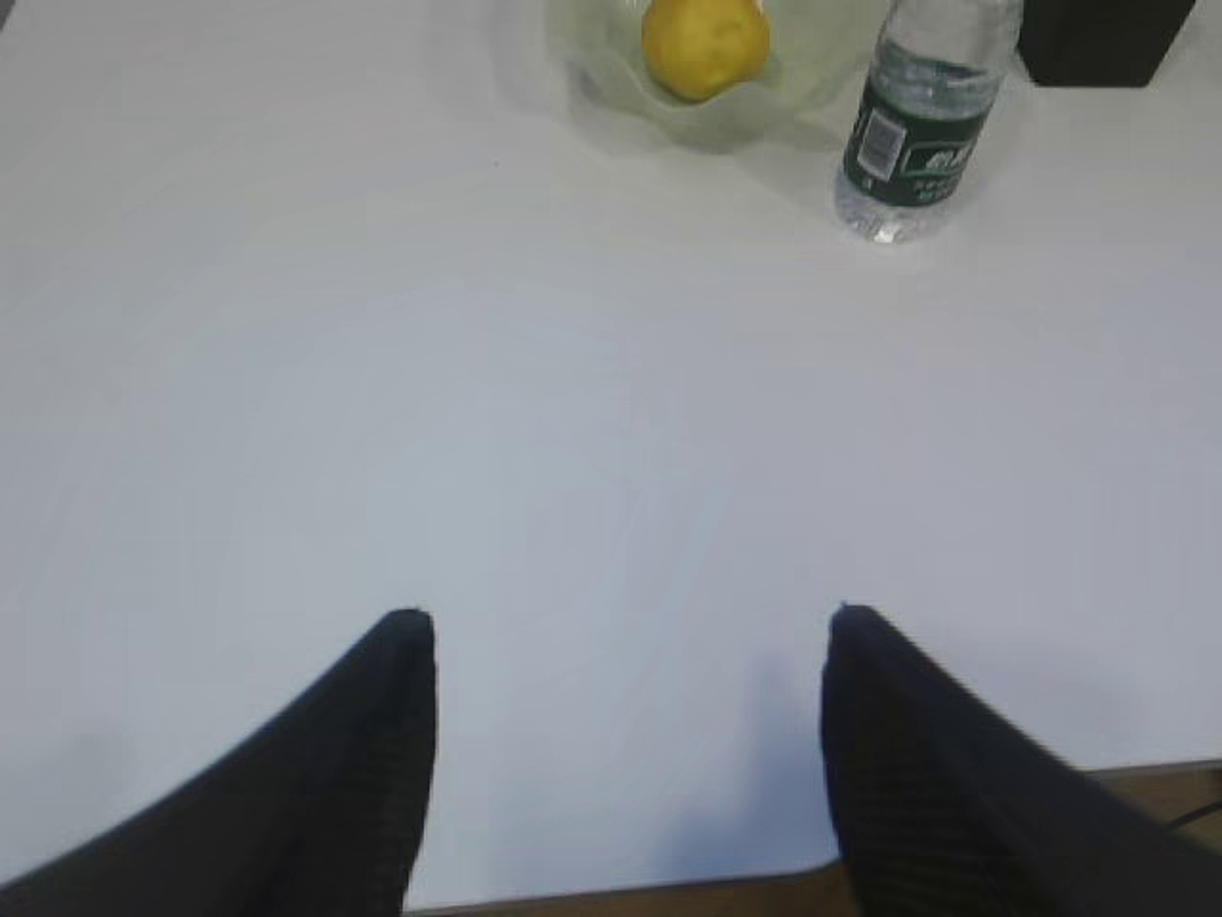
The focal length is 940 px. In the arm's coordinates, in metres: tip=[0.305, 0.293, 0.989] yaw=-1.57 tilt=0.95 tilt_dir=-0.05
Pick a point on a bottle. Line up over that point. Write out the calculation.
Bottle: pixel (944, 52)
Where the gripper would land: (568, 903)
Offset right in the picture: about 0.149 m
Offset up in the picture: about 0.325 m
Picture right, in the arm's axes = (cos(yaw), sin(yaw)) = (cos(-1.57), sin(-1.57)) = (0.001, -1.000)
Picture up, in the arm's axes = (-sin(yaw), cos(yaw)) = (1.000, 0.001)
Move = offset right * picture right + offset up * picture up = 0.149 * (0.001, -1.000) + 0.325 * (1.000, 0.001) = (0.325, -0.149) m
Goal = tip + move = (0.305, 0.293) + (0.325, -0.149) = (0.630, 0.144) m
Length of the move = sqrt(0.325^2 + (-0.149)^2) = 0.358 m
Lined up before the move (within 0.02 m)? 0.358 >= 0.02, so no
